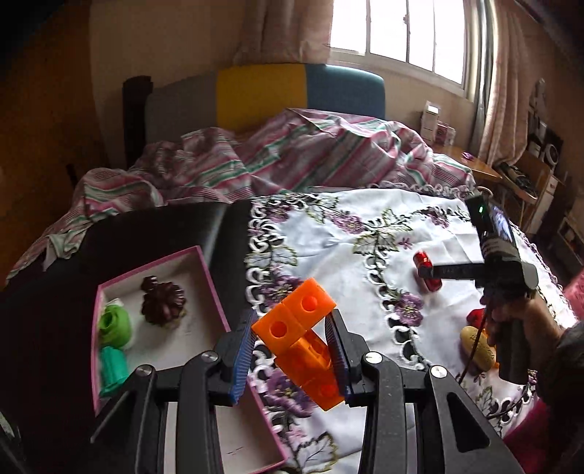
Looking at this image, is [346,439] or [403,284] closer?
[346,439]

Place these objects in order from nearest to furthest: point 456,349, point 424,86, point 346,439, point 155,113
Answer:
point 346,439 < point 456,349 < point 155,113 < point 424,86

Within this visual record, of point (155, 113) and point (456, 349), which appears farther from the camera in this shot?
point (155, 113)

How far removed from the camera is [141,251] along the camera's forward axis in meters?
0.365

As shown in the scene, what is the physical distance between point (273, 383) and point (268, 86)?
99.4 centimetres

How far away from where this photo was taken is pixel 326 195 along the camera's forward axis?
0.478 m

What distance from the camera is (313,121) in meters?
0.667

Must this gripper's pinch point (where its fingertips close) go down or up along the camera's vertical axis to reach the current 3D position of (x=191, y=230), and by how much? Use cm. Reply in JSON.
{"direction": "up", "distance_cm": 8.3}

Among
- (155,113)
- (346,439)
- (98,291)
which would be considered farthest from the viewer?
(155,113)

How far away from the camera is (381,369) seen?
6.6 cm

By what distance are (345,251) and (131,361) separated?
1.145 feet

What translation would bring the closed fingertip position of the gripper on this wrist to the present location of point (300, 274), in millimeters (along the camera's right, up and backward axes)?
(15, 8, -189)

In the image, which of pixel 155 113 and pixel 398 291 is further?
pixel 155 113

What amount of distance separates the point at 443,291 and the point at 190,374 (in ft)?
1.194

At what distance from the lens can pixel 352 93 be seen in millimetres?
764

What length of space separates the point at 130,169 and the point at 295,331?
3.402ft

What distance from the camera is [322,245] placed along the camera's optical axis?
0.368 m

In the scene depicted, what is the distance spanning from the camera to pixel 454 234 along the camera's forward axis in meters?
0.391

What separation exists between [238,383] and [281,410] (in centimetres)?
15.8

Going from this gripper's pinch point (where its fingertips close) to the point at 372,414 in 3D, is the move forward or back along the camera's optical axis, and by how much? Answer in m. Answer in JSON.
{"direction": "back", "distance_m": 0.082}

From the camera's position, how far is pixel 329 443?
0.507 feet

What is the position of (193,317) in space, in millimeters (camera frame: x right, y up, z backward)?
(-124, -79, -260)

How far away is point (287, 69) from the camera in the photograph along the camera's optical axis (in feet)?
2.350

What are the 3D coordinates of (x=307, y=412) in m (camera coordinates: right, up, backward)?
(0.017, -0.155, -0.181)

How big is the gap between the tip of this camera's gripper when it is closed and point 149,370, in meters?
0.086

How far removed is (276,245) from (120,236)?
369mm

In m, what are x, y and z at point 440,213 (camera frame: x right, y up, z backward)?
(0.359, 0.099, -0.445)
